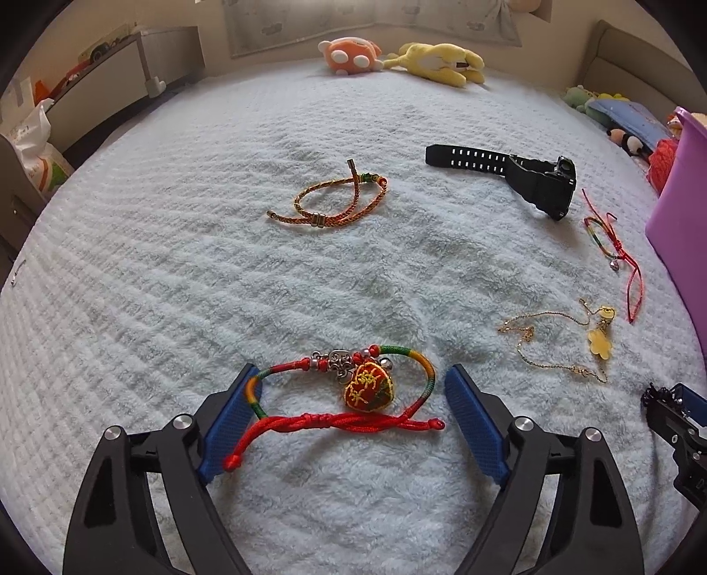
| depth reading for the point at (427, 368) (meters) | 0.105 |
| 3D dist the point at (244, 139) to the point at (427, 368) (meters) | 0.282 |
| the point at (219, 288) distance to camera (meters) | 0.134 |
